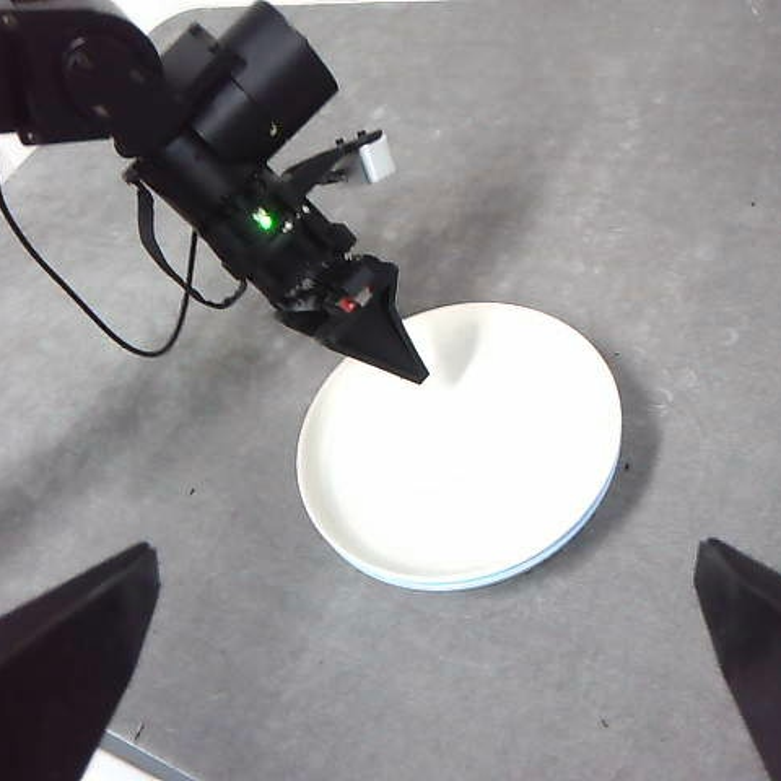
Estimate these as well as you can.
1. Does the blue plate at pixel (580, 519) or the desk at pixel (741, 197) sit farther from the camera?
the desk
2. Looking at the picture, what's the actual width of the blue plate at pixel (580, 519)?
20.1 cm
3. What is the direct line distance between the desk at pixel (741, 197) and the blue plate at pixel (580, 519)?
30.1 cm
